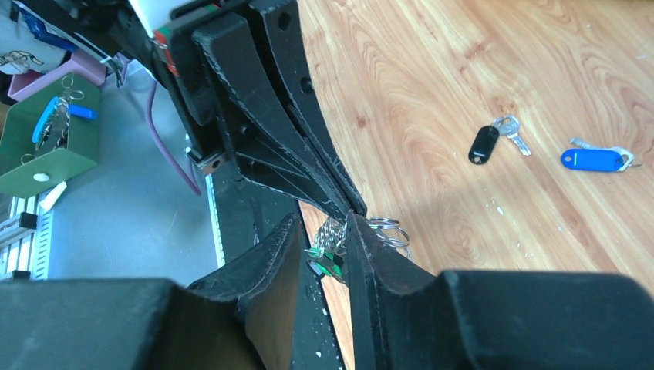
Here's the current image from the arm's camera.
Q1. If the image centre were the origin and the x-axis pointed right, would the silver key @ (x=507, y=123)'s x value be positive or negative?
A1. positive

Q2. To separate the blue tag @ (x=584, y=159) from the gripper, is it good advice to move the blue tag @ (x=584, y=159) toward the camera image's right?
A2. yes

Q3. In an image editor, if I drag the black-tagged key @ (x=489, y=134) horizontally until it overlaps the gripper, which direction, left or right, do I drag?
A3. left

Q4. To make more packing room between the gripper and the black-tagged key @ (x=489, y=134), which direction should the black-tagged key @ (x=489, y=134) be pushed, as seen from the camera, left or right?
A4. right

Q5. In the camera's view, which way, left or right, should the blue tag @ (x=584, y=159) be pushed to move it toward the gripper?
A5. left

